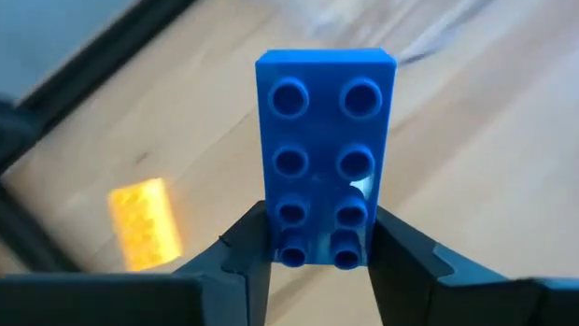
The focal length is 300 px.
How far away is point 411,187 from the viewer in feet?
0.824

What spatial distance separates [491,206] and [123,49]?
33.2 cm

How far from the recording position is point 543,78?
25.8 centimetres

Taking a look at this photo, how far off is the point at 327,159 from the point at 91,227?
24.2 cm

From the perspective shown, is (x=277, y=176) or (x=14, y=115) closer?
(x=277, y=176)

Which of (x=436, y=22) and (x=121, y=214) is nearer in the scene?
(x=121, y=214)

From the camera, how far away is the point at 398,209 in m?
0.250

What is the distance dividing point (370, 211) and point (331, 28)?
21.6cm

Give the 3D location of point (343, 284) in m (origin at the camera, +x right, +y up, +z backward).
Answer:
(0.044, -0.099, -0.246)

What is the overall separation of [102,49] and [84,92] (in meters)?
0.038

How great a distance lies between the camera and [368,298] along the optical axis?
0.805ft

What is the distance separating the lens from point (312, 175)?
0.263ft

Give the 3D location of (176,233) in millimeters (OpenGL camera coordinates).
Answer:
(-92, -57, -244)

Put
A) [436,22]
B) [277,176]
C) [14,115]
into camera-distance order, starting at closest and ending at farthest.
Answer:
[277,176] < [14,115] < [436,22]

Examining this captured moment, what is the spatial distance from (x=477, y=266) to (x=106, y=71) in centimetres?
28.1

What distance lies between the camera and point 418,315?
6.4 cm

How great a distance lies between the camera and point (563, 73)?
259mm

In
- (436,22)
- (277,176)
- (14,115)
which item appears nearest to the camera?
(277,176)

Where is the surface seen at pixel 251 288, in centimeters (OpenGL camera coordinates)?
(-0.8, -2.8, -6.7)

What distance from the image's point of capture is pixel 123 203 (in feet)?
0.751

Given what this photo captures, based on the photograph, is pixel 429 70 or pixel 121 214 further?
pixel 429 70

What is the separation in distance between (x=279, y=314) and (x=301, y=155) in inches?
8.23

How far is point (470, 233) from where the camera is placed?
250 mm
